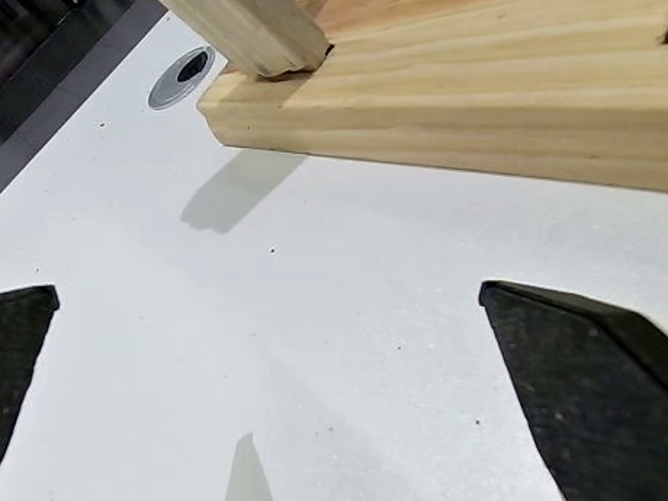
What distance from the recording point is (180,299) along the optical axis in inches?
7.59

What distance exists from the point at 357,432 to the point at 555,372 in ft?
0.21

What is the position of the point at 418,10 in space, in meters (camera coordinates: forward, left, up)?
(0.183, -0.032, 0.092)

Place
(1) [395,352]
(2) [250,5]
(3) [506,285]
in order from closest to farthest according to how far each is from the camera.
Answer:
(3) [506,285] → (1) [395,352] → (2) [250,5]

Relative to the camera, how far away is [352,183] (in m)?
0.18

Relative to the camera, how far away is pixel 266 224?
0.638ft

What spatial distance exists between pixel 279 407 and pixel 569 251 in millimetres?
95

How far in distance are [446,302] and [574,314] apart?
0.201ft

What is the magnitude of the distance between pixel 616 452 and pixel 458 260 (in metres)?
0.08

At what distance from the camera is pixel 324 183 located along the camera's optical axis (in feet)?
0.63

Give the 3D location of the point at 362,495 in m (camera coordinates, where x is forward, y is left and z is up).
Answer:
(0.109, -0.007, -0.063)

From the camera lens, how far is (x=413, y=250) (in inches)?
5.81

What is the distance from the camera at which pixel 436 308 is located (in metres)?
0.13

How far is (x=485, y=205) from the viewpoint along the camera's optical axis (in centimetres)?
14.4

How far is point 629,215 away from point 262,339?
116 mm

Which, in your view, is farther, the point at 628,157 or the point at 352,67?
the point at 352,67

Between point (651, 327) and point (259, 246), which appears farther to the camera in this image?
point (259, 246)

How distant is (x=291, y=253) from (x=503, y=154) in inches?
3.23

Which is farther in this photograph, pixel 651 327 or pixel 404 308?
pixel 404 308

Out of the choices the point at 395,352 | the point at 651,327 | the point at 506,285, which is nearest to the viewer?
the point at 651,327

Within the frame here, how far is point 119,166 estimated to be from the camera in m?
0.32

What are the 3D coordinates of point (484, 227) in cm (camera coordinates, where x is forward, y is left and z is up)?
(13.9, -4.6, 0.7)

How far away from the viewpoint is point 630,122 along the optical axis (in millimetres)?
112
